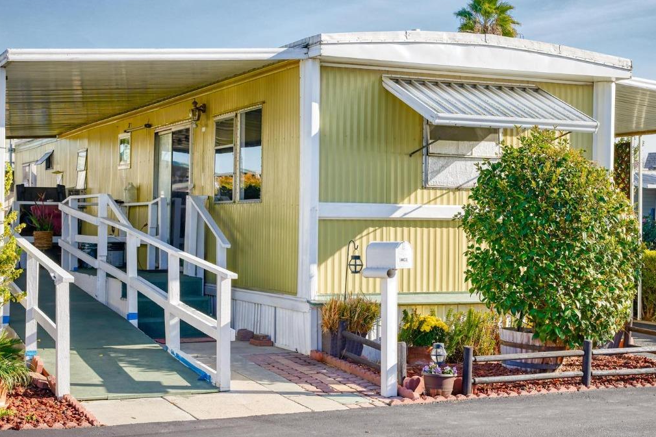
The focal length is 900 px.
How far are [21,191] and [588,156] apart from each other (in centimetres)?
1058

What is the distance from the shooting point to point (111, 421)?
6532mm

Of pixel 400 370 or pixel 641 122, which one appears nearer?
pixel 400 370

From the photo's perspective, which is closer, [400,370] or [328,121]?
[400,370]

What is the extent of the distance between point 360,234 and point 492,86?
2.36 m

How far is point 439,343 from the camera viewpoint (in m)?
7.77

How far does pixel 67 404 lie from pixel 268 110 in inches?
175

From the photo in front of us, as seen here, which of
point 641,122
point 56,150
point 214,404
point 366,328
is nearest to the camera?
point 214,404

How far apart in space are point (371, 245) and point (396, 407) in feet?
4.50

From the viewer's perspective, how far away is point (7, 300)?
762cm

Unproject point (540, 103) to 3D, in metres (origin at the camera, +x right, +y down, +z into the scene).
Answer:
(2.41, -1.31, 10.08)

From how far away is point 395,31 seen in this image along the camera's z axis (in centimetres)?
951

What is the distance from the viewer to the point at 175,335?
8.53m

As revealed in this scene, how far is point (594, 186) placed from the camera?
8451mm

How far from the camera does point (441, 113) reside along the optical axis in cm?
890

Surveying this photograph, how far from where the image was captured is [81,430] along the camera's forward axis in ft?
20.5

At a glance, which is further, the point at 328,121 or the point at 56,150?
the point at 56,150

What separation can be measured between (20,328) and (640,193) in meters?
8.62

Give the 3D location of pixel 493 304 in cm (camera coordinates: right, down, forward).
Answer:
(160, 83, 860)

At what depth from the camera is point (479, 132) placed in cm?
1022

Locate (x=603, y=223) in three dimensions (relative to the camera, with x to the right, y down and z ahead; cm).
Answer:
(261, 5, 840)

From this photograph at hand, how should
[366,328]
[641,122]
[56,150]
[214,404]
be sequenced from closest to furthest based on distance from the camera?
[214,404]
[366,328]
[641,122]
[56,150]

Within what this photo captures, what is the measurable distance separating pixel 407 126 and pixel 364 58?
3.29ft
